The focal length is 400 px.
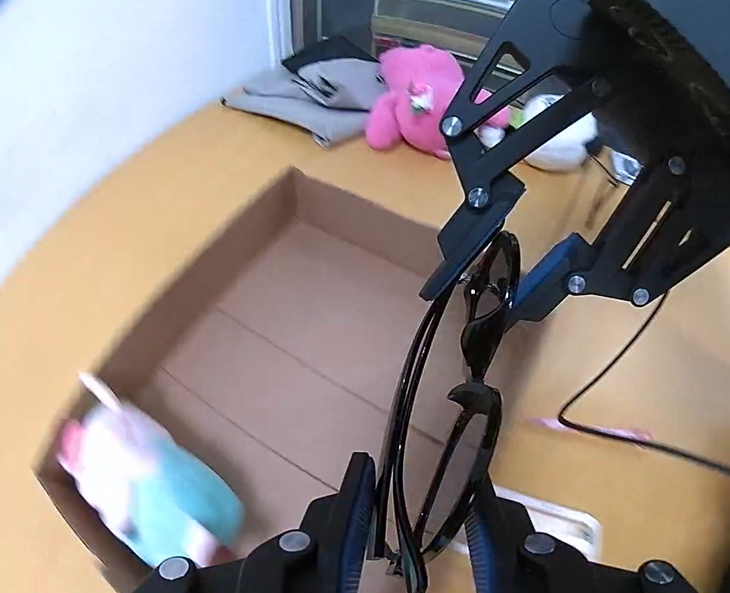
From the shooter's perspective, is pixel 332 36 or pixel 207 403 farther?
pixel 332 36

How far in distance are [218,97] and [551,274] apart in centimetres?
88.8

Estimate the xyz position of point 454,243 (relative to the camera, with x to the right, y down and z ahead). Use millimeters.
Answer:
(28, -17, 128)

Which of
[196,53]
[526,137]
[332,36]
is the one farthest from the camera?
[332,36]

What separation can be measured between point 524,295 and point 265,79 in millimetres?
833

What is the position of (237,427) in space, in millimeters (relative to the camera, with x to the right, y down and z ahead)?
(-123, 119, 352)

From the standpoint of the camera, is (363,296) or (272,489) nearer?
(272,489)

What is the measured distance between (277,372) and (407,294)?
16.4 centimetres

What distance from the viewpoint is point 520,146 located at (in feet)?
0.363

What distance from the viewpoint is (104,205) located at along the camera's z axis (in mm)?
584

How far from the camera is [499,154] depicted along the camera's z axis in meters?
0.114

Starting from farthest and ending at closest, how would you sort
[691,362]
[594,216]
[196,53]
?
[196,53], [594,216], [691,362]

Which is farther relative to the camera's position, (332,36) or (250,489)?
(332,36)

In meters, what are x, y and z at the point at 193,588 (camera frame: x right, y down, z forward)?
(-0.036, 0.054, 0.058)

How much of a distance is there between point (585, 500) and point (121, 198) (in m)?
0.784

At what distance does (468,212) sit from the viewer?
12.4 centimetres

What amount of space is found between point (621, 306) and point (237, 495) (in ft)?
1.618

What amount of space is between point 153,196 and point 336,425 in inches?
19.21

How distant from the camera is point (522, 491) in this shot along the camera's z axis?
12.42 inches

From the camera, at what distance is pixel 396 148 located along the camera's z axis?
0.635m

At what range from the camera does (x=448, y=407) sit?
14.27 inches

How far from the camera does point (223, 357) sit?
0.396 m

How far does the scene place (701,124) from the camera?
81 mm
